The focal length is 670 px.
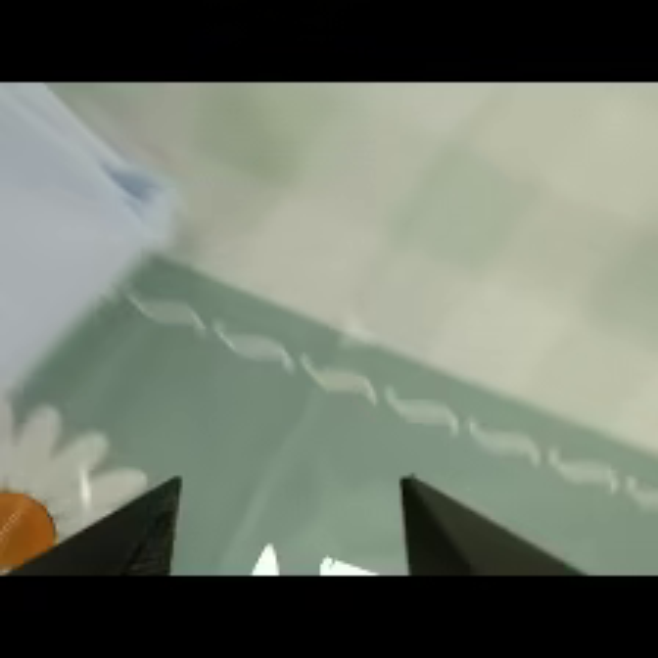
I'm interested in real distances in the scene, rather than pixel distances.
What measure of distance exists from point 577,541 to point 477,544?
5.47 inches

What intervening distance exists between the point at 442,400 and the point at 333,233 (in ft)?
0.237

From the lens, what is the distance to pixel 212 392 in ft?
0.810

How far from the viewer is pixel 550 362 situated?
0.240m

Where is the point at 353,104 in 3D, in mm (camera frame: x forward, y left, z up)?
(216, -22, 84)

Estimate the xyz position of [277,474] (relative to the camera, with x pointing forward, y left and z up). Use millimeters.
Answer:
(256, 3, -41)

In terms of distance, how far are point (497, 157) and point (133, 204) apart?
0.122m

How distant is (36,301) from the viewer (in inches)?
9.41

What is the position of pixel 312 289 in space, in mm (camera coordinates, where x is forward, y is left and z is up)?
(234, -9, 27)

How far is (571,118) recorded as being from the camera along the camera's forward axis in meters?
0.217

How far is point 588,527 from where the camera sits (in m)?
0.261

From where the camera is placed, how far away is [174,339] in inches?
9.54

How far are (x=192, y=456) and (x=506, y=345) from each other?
122mm

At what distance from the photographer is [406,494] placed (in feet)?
0.618

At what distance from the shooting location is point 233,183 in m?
0.224

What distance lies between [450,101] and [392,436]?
11.6 centimetres

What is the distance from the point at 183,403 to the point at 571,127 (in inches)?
6.35

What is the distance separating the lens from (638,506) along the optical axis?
0.844 feet
